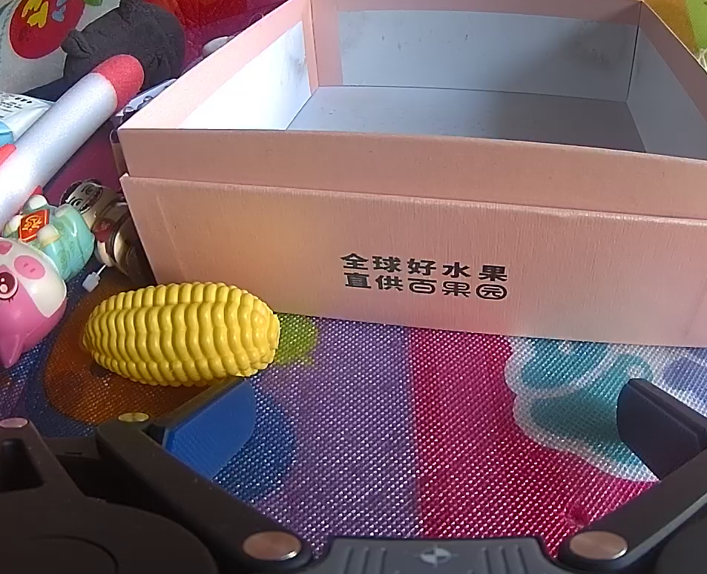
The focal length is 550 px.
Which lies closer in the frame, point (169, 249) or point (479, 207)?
point (479, 207)

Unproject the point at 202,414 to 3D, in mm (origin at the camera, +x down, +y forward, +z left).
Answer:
(26, 111, 32)

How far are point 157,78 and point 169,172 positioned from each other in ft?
0.66

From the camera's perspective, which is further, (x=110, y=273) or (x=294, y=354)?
(x=110, y=273)

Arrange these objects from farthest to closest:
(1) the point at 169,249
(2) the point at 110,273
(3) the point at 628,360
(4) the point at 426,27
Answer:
(4) the point at 426,27
(2) the point at 110,273
(1) the point at 169,249
(3) the point at 628,360

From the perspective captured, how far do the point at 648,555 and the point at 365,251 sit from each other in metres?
0.12

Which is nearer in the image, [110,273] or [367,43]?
[110,273]

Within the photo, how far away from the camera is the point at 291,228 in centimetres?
16.2

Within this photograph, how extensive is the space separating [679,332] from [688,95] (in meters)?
0.10

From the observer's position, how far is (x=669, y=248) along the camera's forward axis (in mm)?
134

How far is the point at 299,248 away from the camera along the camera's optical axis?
16.7 centimetres

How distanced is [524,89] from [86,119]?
0.818ft

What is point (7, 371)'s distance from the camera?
17.7 centimetres

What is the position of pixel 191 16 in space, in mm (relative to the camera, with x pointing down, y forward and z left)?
(-196, 365, 127)

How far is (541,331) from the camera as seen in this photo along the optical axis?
166 mm

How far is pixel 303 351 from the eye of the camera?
176mm

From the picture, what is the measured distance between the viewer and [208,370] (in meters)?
0.15

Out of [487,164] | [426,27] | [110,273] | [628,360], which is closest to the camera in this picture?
[487,164]

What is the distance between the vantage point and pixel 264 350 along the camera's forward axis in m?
0.16

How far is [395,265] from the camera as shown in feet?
0.53

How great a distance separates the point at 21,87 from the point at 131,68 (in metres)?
0.22

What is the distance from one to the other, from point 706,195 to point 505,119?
0.565 ft

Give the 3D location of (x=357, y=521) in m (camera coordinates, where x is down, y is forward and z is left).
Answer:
(0.059, 0.130, 0.001)
